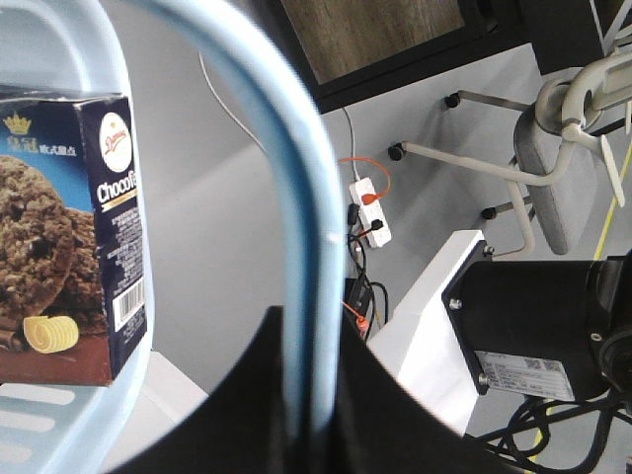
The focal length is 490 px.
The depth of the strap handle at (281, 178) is 0.082 meters.
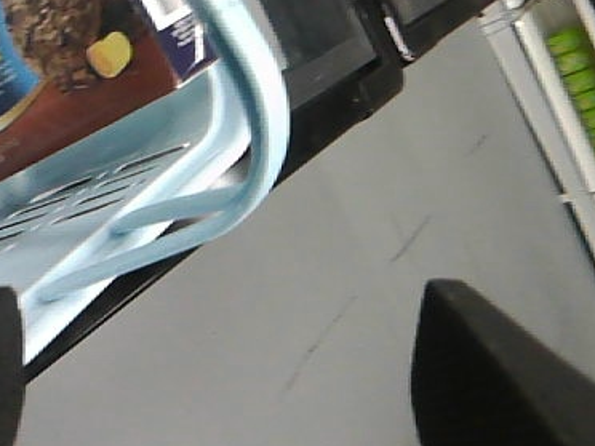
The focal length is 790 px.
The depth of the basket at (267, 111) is 0.194 meters.
